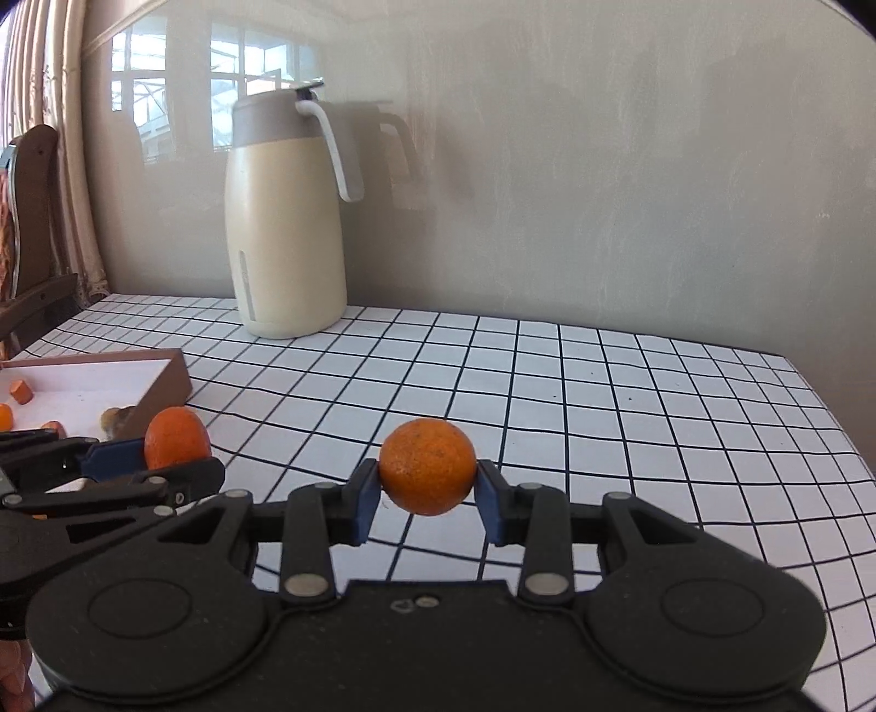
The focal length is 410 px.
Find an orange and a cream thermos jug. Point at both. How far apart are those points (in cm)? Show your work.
Orange: at (427, 465), depth ≈ 13.2 cm
Cream thermos jug: at (293, 159), depth ≈ 35.6 cm
Gap in the image plane ≈ 27.9 cm
Depth gap = 35.6 - 13.2 = 22.4 cm
Straight-line distance = √(gap in the image plane² + depth gap²) = √(27.9² + 22.4²) = 35.8 cm
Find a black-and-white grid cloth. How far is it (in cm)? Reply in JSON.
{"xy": [722, 436], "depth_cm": 28.4}
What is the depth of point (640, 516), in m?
0.078
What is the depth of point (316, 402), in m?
0.342
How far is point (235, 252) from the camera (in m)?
0.399
